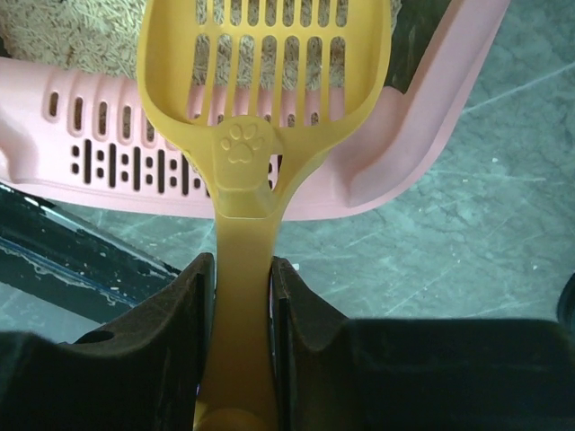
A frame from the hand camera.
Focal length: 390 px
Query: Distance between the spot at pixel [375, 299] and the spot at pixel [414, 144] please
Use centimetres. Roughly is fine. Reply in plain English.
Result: The distance separating the spot at pixel [375, 299] and the spot at pixel [414, 144] is roughly 23 cm.
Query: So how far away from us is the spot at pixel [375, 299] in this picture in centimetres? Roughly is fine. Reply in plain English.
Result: The spot at pixel [375, 299] sits 39 cm from the camera.
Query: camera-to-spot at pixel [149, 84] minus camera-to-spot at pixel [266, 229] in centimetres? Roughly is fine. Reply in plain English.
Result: The distance from the camera to the spot at pixel [149, 84] exceeds that to the spot at pixel [266, 229] by 2 cm.
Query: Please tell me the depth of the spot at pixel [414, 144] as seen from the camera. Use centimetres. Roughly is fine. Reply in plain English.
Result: The depth at the spot at pixel [414, 144] is 19 cm.
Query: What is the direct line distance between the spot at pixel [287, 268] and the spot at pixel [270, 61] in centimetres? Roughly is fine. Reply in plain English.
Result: The spot at pixel [270, 61] lies at a distance from the spot at pixel [287, 268] of about 11 cm.
